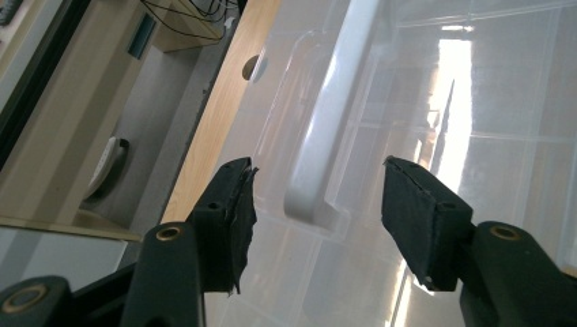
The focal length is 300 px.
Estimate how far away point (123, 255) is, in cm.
138.3
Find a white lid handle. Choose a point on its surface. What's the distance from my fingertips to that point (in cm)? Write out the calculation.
Where the fingertips would meet: at (314, 182), depth: about 11.4 cm
White lid handle: at (327, 136), depth: about 10.9 cm
Ahead = object depth - fingertip depth = 10.9 - 11.4 = -0.5 cm
Right of the fingertips: about 0.5 cm
Down from the fingertips: about -1.7 cm
Straight-line distance = sqrt(ahead^2 + right^2 + down^2) = sqrt((-0.5)^2 + 0.5^2 + (-1.7)^2) = 1.8 cm
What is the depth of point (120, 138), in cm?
183.3
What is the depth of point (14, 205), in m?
1.064
